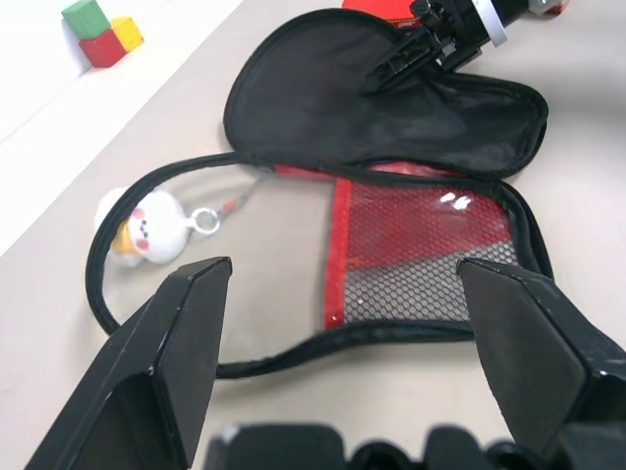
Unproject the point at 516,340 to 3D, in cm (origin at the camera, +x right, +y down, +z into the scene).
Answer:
(4.0, 2.1, 7.6)

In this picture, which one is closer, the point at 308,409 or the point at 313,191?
the point at 308,409

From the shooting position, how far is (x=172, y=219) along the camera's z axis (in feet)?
0.90

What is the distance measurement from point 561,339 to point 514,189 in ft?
0.66

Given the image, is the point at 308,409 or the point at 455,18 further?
the point at 455,18

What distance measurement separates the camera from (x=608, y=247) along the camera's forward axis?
211 mm

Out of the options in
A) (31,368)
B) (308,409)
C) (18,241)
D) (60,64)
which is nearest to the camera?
(308,409)

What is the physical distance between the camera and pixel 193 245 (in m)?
0.29

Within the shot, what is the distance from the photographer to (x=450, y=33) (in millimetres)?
285

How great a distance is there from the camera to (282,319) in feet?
0.76

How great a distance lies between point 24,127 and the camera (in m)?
0.53

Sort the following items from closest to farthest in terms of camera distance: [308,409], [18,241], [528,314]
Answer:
[528,314] → [308,409] → [18,241]

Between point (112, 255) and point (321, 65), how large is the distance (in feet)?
0.83

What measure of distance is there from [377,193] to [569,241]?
0.383 ft

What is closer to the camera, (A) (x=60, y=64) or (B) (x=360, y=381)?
(B) (x=360, y=381)

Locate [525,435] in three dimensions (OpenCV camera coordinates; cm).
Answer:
(4.0, 3.8, 7.2)

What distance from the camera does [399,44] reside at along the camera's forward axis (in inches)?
12.04

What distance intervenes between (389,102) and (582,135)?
0.14 m

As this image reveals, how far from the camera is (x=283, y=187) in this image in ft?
0.99

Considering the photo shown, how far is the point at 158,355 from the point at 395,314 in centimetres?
16.8

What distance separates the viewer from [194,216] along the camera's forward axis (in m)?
0.29

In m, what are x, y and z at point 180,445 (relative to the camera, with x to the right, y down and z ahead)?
(-0.023, 0.036, 0.066)

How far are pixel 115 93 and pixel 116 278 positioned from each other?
1.128 ft
